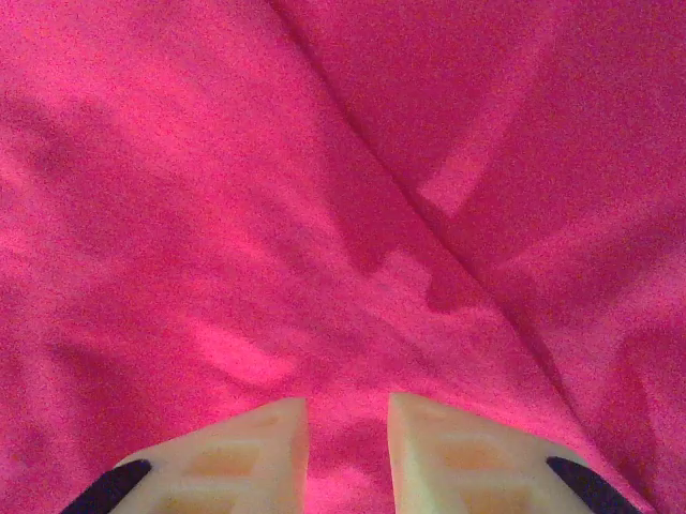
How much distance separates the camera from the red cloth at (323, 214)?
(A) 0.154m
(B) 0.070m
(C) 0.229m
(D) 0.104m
D

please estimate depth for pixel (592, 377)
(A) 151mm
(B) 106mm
B

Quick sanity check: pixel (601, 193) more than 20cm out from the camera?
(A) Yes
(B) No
B

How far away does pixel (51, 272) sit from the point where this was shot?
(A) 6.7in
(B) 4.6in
B

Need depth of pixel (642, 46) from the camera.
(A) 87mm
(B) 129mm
A

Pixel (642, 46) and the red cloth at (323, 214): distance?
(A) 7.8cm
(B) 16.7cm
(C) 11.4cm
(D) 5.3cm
A

